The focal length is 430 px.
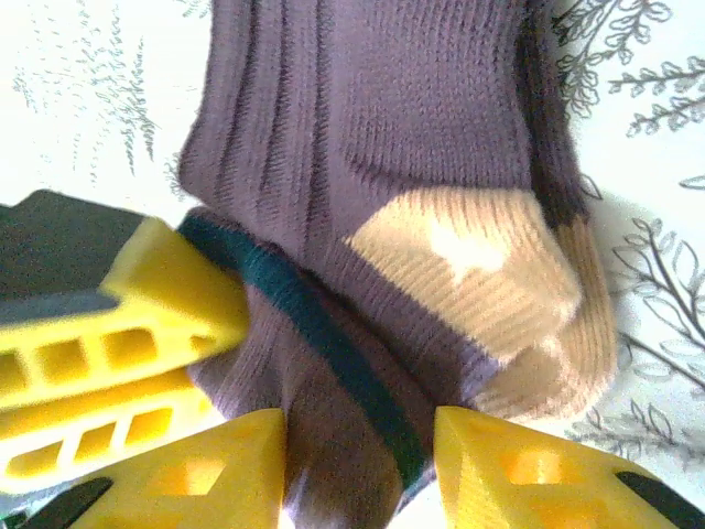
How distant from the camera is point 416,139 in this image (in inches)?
3.44

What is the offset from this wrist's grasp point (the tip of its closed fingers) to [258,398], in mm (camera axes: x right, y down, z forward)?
(-23, -5, 4)

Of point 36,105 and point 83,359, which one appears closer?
point 83,359

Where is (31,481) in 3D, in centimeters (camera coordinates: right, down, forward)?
(-7.3, 4.9, 9.5)

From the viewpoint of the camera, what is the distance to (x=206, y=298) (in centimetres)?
10.4

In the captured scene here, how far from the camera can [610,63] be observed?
0.07 metres

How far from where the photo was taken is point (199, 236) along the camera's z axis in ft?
0.40

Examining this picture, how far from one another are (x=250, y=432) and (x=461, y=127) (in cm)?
6.9

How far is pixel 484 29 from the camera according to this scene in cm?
7.6

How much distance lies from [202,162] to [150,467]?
9.3 centimetres

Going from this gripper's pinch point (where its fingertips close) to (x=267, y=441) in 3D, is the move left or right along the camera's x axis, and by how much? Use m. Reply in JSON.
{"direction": "left", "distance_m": 0.017}

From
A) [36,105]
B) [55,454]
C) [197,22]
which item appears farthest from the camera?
[36,105]

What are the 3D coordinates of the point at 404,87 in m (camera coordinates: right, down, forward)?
(0.010, -0.035, 0.086)

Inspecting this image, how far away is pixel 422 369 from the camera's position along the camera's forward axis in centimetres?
9.1

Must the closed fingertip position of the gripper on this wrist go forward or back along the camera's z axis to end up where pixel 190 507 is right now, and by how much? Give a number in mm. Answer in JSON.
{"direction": "back", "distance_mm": 36}

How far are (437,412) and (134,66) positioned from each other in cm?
16.1

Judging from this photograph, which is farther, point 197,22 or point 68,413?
point 197,22

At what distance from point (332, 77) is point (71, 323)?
0.251 ft

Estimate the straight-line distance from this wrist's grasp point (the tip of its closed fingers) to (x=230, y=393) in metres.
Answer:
0.03

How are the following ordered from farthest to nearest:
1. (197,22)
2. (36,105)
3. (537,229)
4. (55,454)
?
(36,105) → (197,22) → (55,454) → (537,229)

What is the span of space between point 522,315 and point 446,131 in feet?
0.12

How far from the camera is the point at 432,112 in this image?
84 mm

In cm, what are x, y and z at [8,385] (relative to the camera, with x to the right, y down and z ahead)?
(-6.8, 2.4, 8.3)

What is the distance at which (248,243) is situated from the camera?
115 millimetres

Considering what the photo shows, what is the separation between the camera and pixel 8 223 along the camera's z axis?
95 mm

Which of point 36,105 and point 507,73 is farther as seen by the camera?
point 36,105

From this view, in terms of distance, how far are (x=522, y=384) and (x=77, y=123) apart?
223 mm
